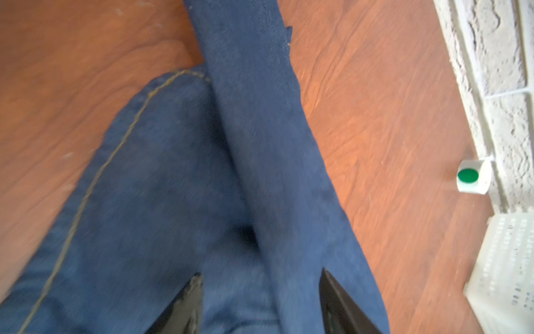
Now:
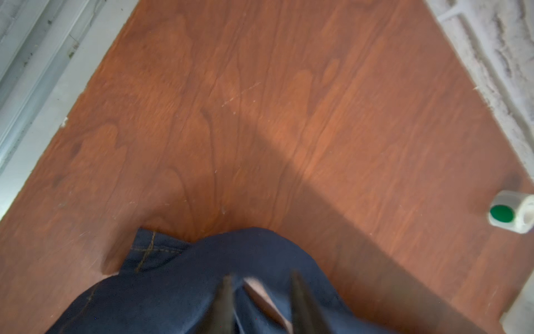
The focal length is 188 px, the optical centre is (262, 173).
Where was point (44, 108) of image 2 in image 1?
out of view
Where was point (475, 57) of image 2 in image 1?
[451, 29]
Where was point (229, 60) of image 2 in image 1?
out of view
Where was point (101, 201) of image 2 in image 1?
out of view
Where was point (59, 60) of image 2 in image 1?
out of view
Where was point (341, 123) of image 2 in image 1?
[367, 35]
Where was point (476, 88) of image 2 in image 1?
[450, 60]
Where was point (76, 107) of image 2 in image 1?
out of view
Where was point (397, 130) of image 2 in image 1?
[404, 66]
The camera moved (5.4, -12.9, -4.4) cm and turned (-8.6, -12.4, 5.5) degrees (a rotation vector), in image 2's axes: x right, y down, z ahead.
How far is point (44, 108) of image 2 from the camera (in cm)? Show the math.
Same point in image 1: out of view, so can't triangulate
Estimated depth ≈ 14.4 cm
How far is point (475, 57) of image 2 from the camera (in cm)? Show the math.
Same point in image 1: (451, 29)
Lens distortion: small, but non-square pixels can throw off triangulation
Estimated depth ≈ 21.7 cm
